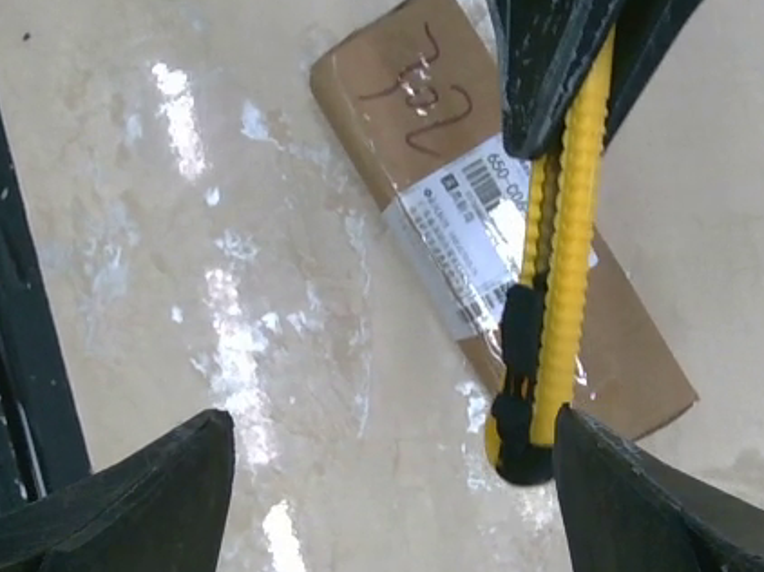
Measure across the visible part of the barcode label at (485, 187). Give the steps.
Physical size ≈ 2.3 cm
Opposite edges: (470, 162), (497, 205)
Size in pixels = √((497 − 470)² + (205 − 162)²) = 51 px
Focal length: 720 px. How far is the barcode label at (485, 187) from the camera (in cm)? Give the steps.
Depth = focal length × physical size ÷ size in pixels = 720 × 2.3 ÷ 51 = 32.5 cm
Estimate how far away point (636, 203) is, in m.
0.40
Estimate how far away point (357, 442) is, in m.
0.41
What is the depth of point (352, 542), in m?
0.41
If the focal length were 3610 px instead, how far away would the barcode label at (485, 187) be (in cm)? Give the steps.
Depth = focal length × physical size ÷ size in pixels = 3610 × 2.3 ÷ 51 = 162.8 cm
